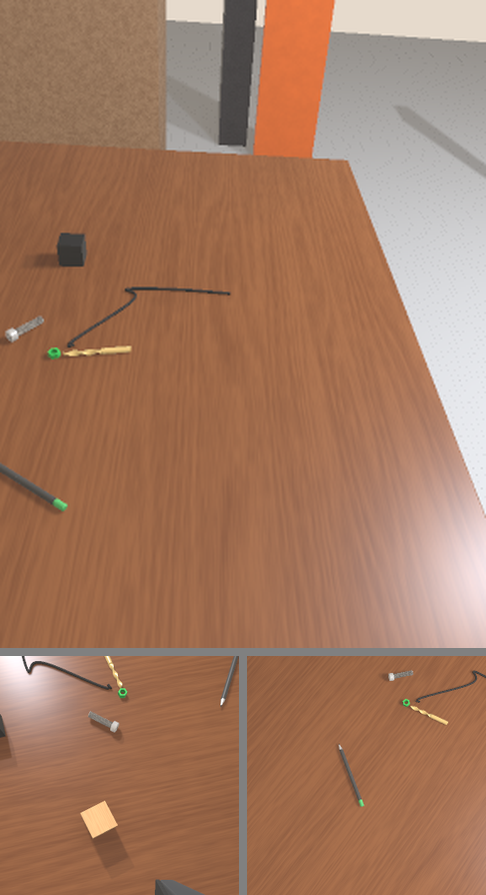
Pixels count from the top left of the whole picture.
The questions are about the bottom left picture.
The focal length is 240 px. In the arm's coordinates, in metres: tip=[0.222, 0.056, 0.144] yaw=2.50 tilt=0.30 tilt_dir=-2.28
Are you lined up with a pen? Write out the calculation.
Pen: at (230, 674)
Spot straight below the gripper: (86, 860)
Offset right in the image ≈ 0.231 m
Offset up in the image ≈ 0.300 m
Image right, in the arm's axes = (cos(yaw), sin(yaw)) = (cos(2.50), sin(2.50)) = (-0.801, 0.598)
Image up, in the arm's axes = (-sin(yaw), cos(yaw)) = (-0.598, -0.801)
Move = offset right · image right + offset up · image up = 0.231 · (-0.801, 0.598) + 0.300 · (-0.598, -0.801) = (-0.364, -0.102) m
Target = tip + move = (0.222, 0.056) + (-0.364, -0.102) = (-0.142, -0.046) m
Distance to move = √((-0.364)² + (-0.102)²) = 0.378 m
Lined up (within 0.02 m)? 0.378 ≥ 0.02, so no
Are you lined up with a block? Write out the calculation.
Block: at (98, 819)
Spot straight below the gripper: (86, 860)
Offset right in the image ≈ 0.017 m
Offset up in the image ≈ 0.055 m
Image right, in the arm's axes = (cos(yaw), sin(yaw)) = (cos(2.50), sin(2.50)) = (-0.801, 0.598)
Image up, in the arm's axes = (-sin(yaw), cos(yaw)) = (-0.598, -0.801)
Move = offset right · image right + offset up · image up = 0.017 · (-0.801, 0.598) + 0.055 · (-0.598, -0.801) = (-0.047, -0.034) m
Target = tip + move = (0.222, 0.056) + (-0.047, -0.034) = (0.175, 0.022) m
Distance to move = √((-0.047)² + (-0.034)²) = 0.058 m
Lined up (within 0.02 m)? 0.058 ≥ 0.02, so no
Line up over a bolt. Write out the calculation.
Bolt: at (104, 722)
Spot straight below the gripper: (86, 860)
Offset right in the image ≈ 0.025 m
Offset up in the image ≈ 0.211 m
Image right, in the arm's axes = (cos(yaw), sin(yaw)) = (cos(2.50), sin(2.50)) = (-0.801, 0.598)
Image up, in the arm's axes = (-sin(yaw), cos(yaw)) = (-0.598, -0.801)
Move = offset right · image right + offset up · image up = 0.025 · (-0.801, 0.598) + 0.211 · (-0.598, -0.801) = (-0.146, -0.154) m
Target = tip + move = (0.222, 0.056) + (-0.146, -0.154) = (0.076, -0.098) m
Distance to move = √((-0.146)² + (-0.154)²) = 0.212 m
Lined up before moving (within 0.02 m)? 0.212 ≥ 0.02, so no
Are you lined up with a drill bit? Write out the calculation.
Drill bit: at (111, 665)
Spot straight below the gripper: (86, 860)
Offset right in the image ≈ 0.036 m
Offset up in the image ≈ 0.315 m
Image right, in the arm's axes = (cos(yaw), sin(yaw)) = (cos(2.50), sin(2.50)) = (-0.801, 0.598)
Image up, in the arm's axes = (-sin(yaw), cos(yaw)) = (-0.598, -0.801)
Move = offset right · image right + offset up · image up = 0.036 · (-0.801, 0.598) + 0.315 · (-0.598, -0.801) = (-0.217, -0.231) m
Target = tip + move = (0.222, 0.056) + (-0.217, -0.231) = (0.005, -0.175) m
Distance to move = √((-0.217)² + (-0.231)²) = 0.317 m
Lined up (within 0.02 m)? 0.317 ≥ 0.02, so no
